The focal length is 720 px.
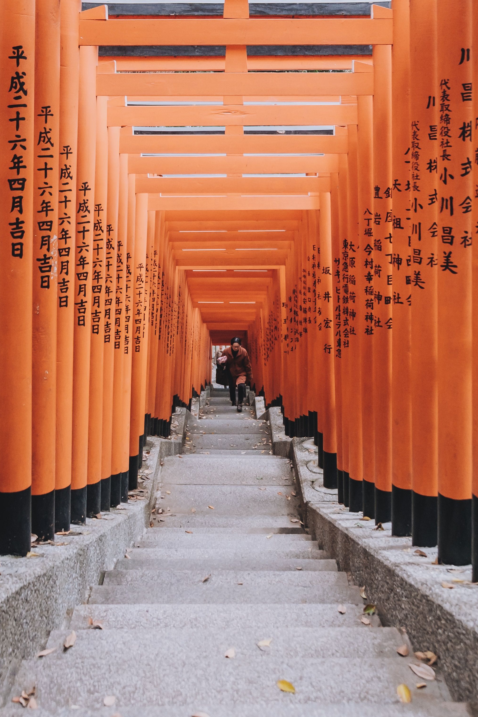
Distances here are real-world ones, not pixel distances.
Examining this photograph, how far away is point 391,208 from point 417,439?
1898 mm

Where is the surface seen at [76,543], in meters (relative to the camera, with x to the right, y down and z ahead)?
(-1.05, 1.19, 4.73)

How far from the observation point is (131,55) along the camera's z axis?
6.37 metres

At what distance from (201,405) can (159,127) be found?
1731 cm

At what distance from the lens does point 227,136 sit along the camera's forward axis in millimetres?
7536

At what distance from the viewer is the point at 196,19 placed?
527 centimetres

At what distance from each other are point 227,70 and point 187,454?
8.02 m

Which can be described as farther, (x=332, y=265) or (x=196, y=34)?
(x=332, y=265)

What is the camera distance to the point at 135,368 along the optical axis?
8.99 meters

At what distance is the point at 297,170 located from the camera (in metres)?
8.33

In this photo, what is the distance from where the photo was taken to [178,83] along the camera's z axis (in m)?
6.35

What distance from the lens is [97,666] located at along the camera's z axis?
3.06 metres

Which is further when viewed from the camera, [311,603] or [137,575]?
[137,575]

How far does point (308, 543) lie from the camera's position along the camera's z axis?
6843 millimetres

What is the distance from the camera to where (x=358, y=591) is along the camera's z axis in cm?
459

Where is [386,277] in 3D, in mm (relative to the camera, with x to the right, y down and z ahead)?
(1170, -645, 5714)

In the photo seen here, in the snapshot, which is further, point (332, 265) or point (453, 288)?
point (332, 265)

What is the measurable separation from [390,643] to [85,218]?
157 inches

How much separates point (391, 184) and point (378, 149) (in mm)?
361

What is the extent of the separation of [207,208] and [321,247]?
67.4 inches

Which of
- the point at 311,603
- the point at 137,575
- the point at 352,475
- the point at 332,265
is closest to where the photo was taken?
the point at 311,603

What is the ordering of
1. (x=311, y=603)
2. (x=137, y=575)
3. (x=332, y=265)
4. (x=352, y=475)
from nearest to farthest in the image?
(x=311, y=603)
(x=137, y=575)
(x=352, y=475)
(x=332, y=265)

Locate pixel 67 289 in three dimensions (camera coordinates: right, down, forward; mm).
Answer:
(-1215, -489, 5087)
